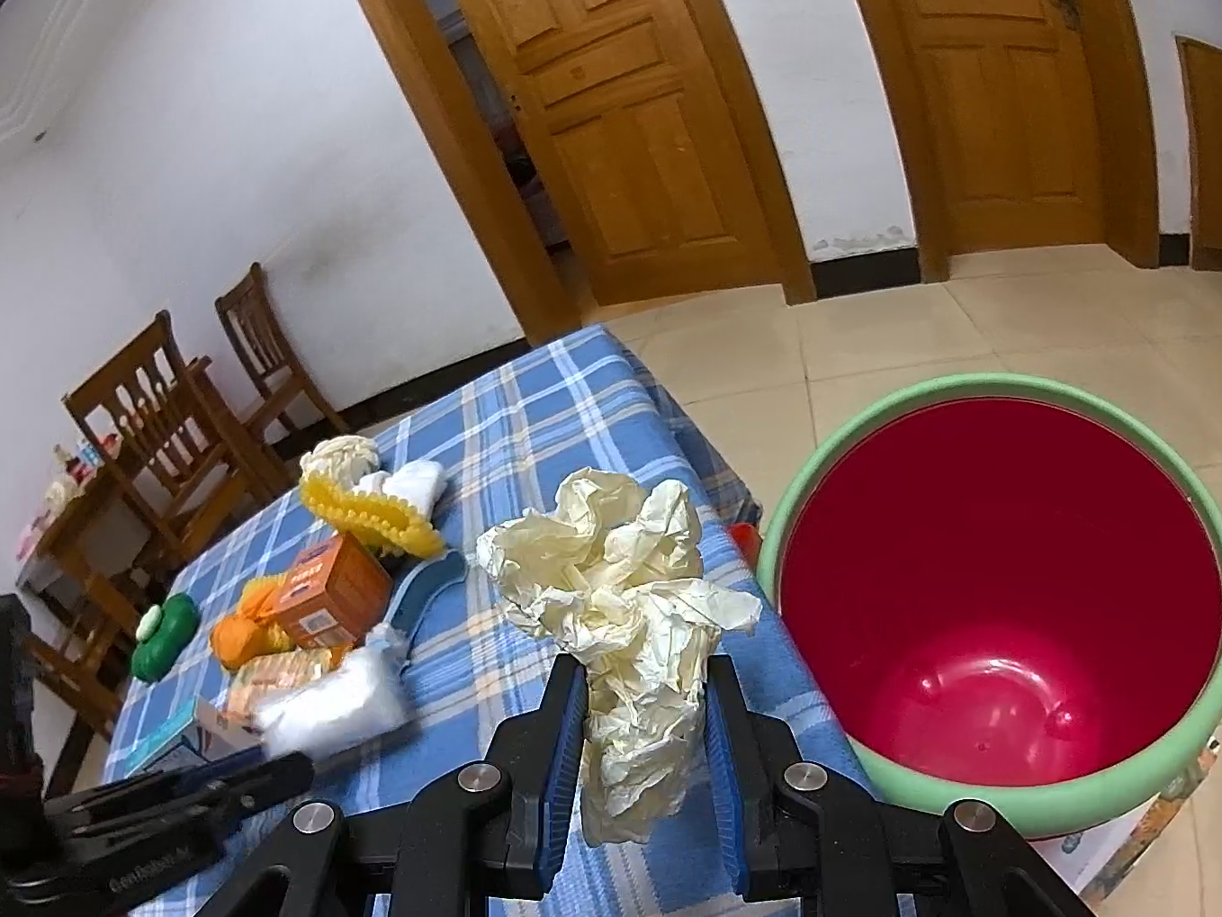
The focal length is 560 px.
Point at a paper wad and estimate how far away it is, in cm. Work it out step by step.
Pixel: (603, 576)
Edge pixels: (576, 471), (690, 768)
Apparent span = √((690 - 576)² + (768 - 471)²) = 318 px
Actual span ≈ 7.1 cm
Distance = focal length · actual span / apparent span = 560 · 7.1 / 318 = 12.5 cm
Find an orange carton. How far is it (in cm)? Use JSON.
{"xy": [333, 596], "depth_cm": 23.4}
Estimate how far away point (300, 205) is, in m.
1.483
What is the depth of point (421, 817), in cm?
6.5
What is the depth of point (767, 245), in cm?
166.8
